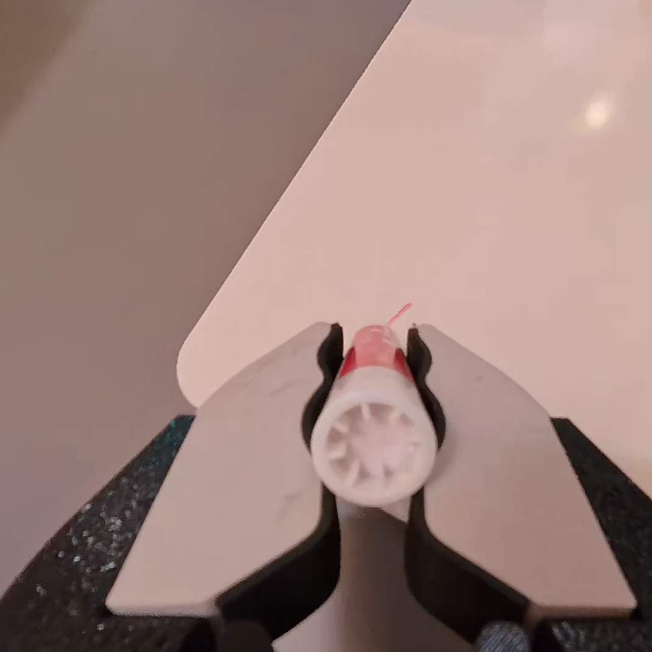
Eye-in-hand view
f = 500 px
I want to know how far point [584, 274] is from the camera. Roughly 182 mm
Estimate how far from the lens point [314, 609] is. Roughly 71 mm
Given 700 mm, is point [153, 5] nearer the camera than that? Yep
How far does the camera sit from point [206, 206]? Roughly 234 mm
Let me know the depth of point [161, 45]. Roughly 284 mm
Where along the depth axis is point [220, 295], counting from the camera? Roughly 213 mm
